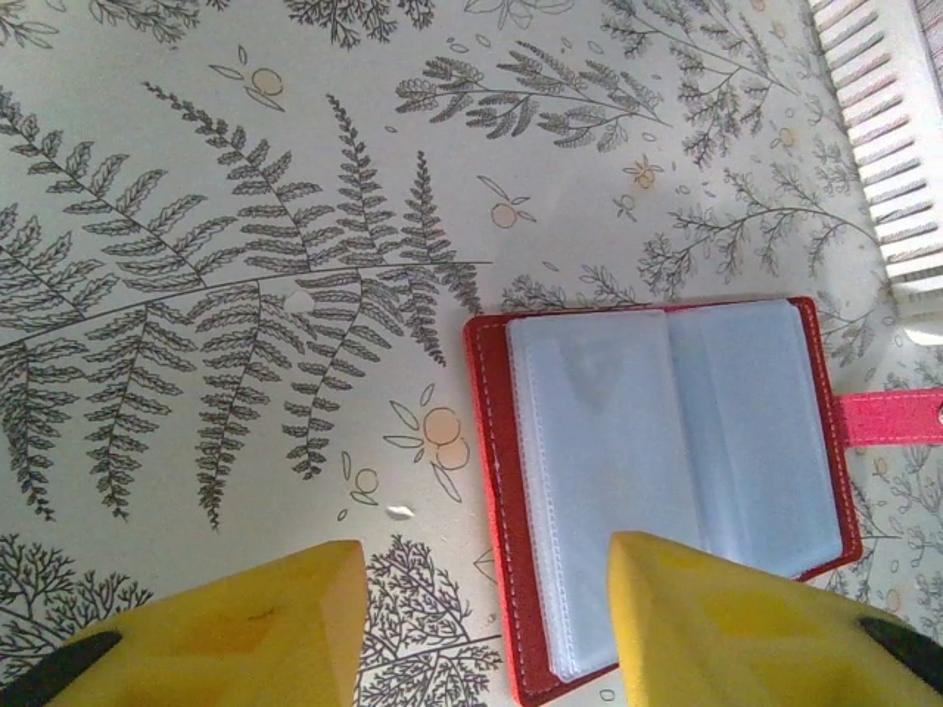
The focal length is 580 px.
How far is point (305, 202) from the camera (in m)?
0.146
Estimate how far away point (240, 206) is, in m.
0.139
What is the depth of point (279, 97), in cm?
14.7
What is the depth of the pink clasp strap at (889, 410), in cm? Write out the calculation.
Actual span ≈ 2.2 cm
Edges: (888, 390), (891, 446)
Span in the image = √((891 - 888)² + (446 - 390)²) = 56 px
Depth = focal length × actual span / span in the image = 580 × 2.2 / 56 = 22.8 cm
